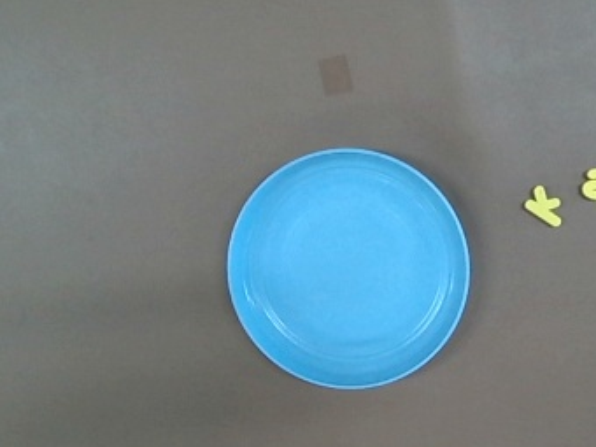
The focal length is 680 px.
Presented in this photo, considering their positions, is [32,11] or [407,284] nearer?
[407,284]

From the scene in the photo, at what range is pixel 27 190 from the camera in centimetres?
61.7

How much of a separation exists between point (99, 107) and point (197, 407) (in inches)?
10.67

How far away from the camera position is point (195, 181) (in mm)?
590

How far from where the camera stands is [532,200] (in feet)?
1.775

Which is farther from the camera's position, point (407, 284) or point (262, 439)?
point (262, 439)

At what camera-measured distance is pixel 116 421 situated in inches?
24.55

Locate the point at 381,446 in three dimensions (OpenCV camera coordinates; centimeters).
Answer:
(7.3, 19.5, 58.4)

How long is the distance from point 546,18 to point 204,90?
0.285 m

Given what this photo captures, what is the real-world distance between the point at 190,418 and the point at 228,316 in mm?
100

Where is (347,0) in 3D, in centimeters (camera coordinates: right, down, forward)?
(4.2, -18.0, 55.4)

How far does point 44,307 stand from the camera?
0.625 m

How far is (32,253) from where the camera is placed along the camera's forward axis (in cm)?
62.2

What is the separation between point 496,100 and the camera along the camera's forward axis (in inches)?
21.26

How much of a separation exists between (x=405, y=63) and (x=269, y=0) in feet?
0.402

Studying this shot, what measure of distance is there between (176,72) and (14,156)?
0.159m

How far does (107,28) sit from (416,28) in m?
0.255

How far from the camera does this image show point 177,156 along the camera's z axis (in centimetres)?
59.1

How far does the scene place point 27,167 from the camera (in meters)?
0.615

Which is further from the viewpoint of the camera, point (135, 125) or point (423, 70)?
point (135, 125)

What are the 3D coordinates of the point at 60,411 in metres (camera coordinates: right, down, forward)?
(-0.210, 0.168, 0.632)
